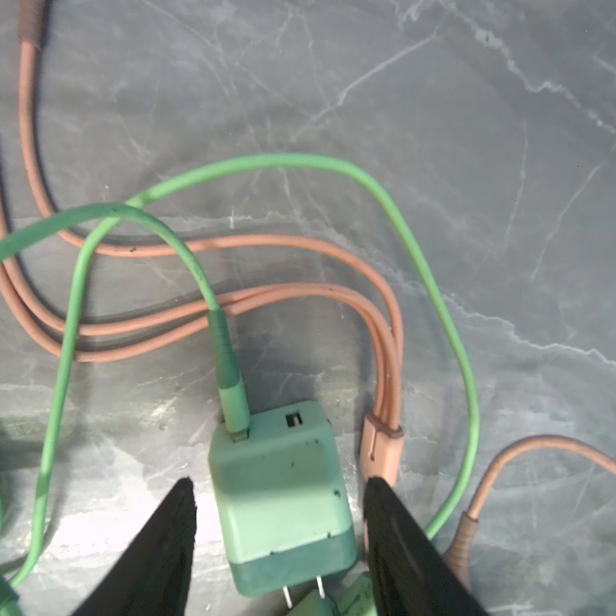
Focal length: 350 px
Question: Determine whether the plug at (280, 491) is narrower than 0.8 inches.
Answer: nope

